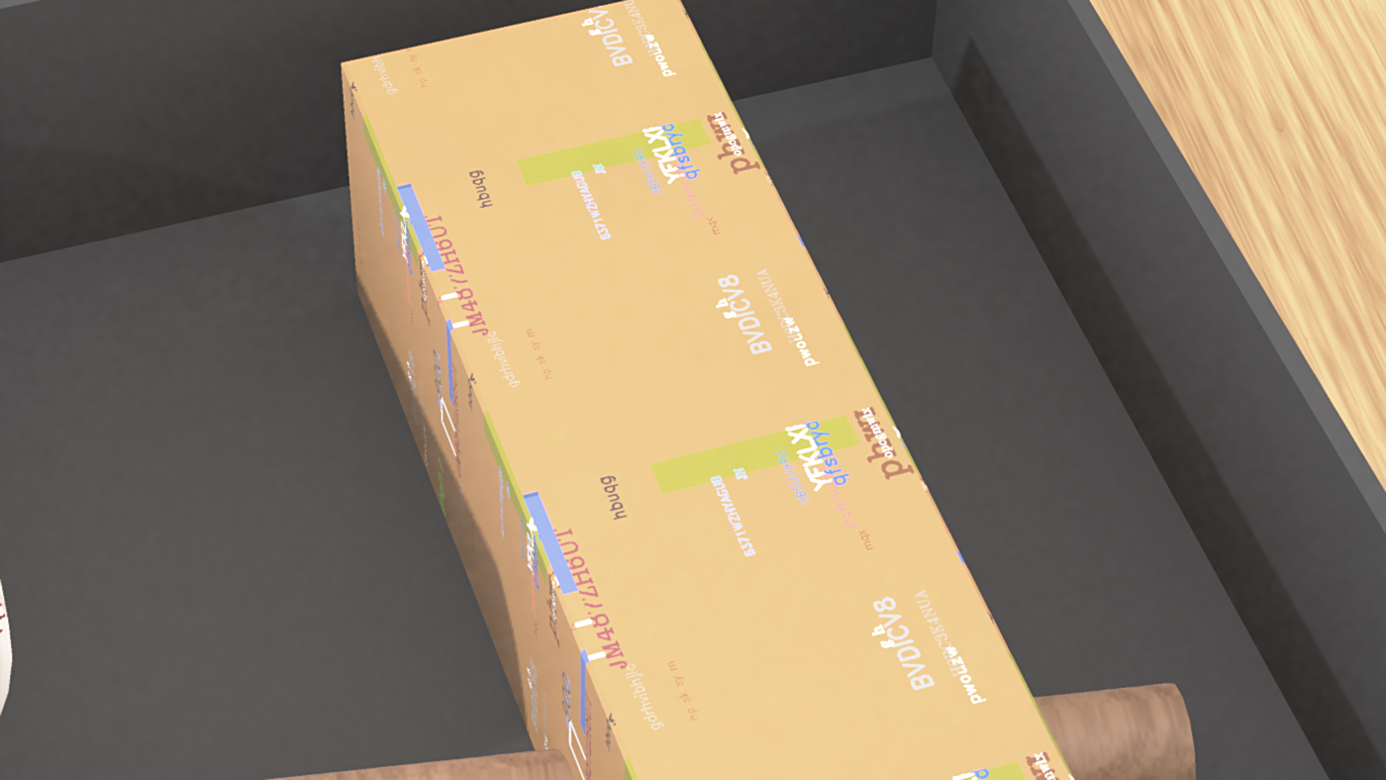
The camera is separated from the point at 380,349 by 75 cm.
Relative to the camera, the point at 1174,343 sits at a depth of 70 cm.
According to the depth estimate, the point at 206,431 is 73 cm from the camera.
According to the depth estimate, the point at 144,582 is 70 cm from the camera.
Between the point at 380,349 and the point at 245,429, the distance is 3 cm.
